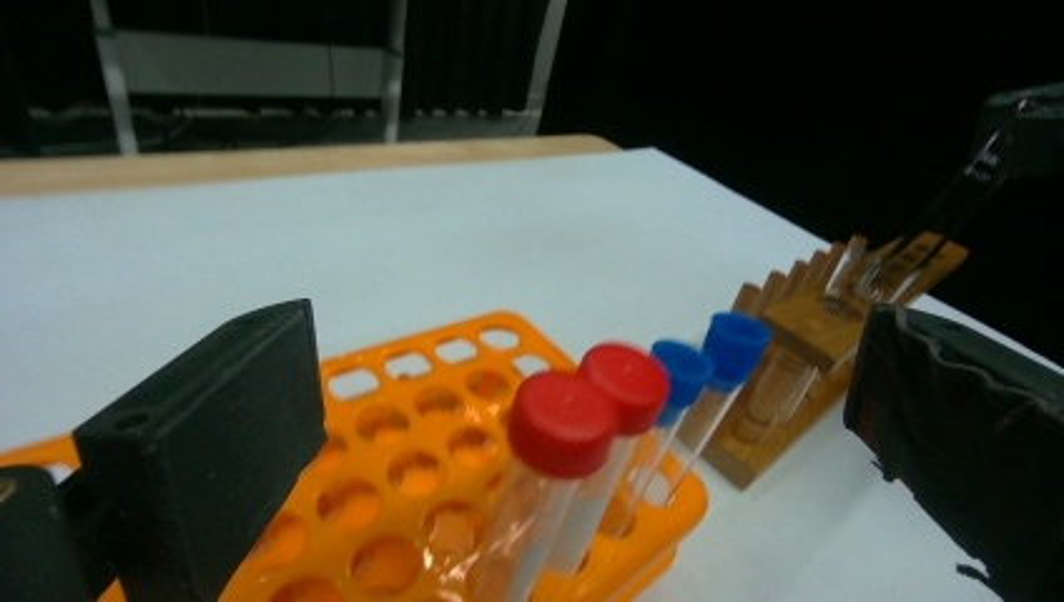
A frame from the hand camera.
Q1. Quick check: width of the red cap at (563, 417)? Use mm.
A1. ~18 mm

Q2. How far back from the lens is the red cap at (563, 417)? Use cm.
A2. ~10.1 cm

